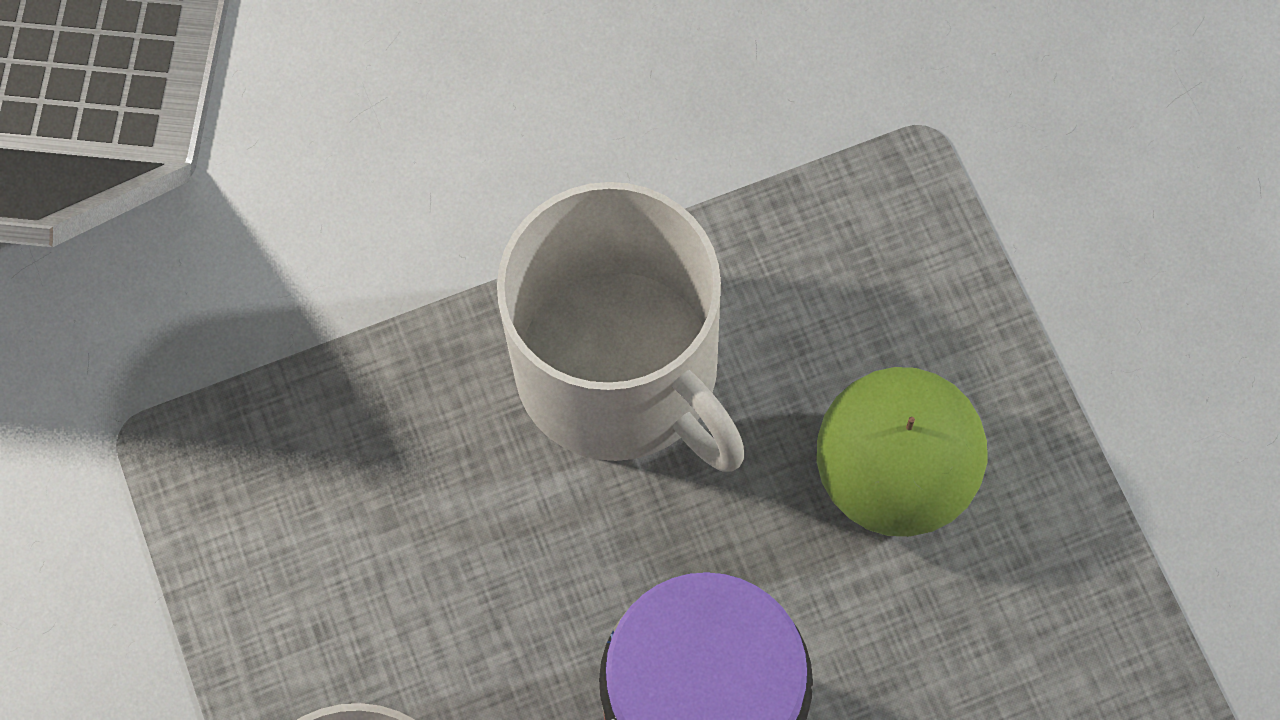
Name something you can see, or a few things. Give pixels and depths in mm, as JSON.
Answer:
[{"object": "mug", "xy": [617, 321], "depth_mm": 957}]

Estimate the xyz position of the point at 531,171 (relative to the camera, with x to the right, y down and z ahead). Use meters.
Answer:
(-0.050, -0.086, 0.989)

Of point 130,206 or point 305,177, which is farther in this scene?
point 305,177

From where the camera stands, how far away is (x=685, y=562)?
3.028 ft

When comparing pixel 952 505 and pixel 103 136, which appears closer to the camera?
pixel 952 505

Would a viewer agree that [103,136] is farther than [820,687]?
Yes

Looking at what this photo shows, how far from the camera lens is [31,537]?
36.76 inches

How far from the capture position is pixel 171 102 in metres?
0.991

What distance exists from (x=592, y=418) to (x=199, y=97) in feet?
0.840

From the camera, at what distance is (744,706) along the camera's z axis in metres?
0.768

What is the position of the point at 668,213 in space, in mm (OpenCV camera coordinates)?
(12, -60, 884)

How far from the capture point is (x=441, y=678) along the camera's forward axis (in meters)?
0.908

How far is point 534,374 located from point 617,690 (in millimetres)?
153

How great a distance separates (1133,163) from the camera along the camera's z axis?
98.4 cm

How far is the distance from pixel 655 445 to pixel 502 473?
0.223 feet

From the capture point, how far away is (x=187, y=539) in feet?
3.053

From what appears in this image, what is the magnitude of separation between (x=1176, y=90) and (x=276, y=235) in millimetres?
419

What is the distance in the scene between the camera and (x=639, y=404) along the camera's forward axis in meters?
0.873
